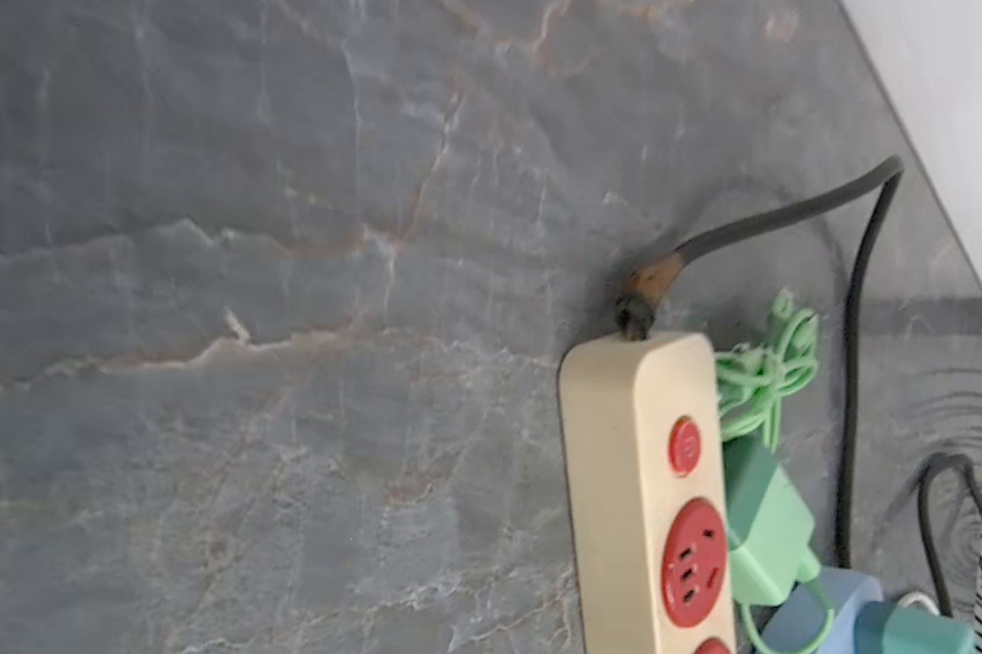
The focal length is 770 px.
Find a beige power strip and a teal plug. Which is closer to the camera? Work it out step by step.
Beige power strip: pixel (638, 393), depth ≈ 22.1 cm
Teal plug: pixel (768, 517), depth ≈ 28.4 cm
Compare the depths: 22.1 < 28.4
Closer to the camera: beige power strip
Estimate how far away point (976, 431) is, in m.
0.673
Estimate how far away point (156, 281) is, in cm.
14.4
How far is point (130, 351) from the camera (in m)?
0.141
